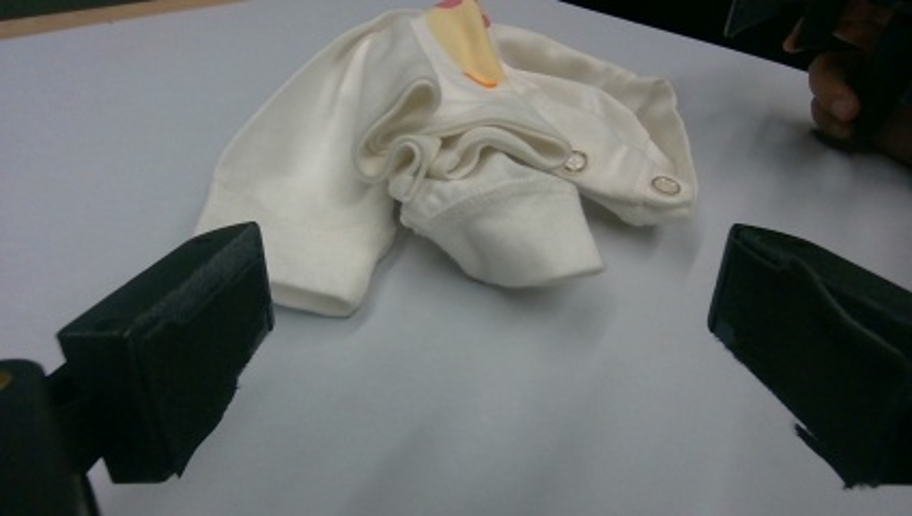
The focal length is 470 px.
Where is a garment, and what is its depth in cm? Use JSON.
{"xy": [444, 117], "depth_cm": 18.2}
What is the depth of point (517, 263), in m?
0.165
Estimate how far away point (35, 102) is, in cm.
24.3
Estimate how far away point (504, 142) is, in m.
0.179
